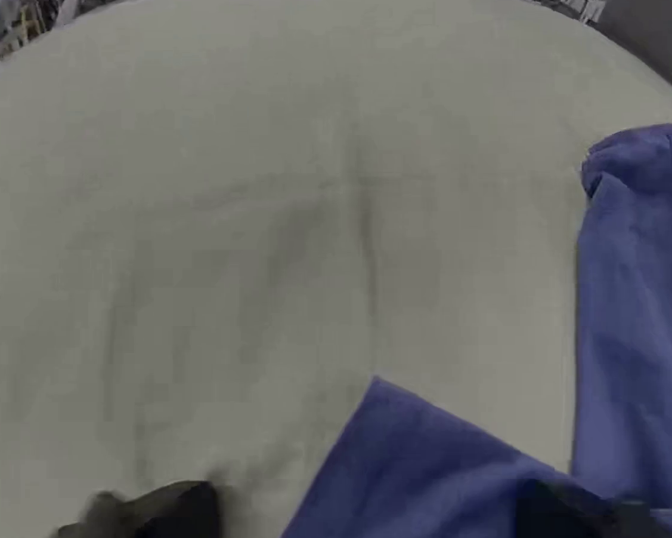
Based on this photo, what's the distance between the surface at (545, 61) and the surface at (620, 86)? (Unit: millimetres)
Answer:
143 millimetres
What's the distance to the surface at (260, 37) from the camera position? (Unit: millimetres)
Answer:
217 millimetres
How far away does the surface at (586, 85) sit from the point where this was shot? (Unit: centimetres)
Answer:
26.0 centimetres
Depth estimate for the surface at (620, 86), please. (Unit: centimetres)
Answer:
29.1 centimetres
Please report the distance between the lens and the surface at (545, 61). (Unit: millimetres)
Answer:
268 millimetres
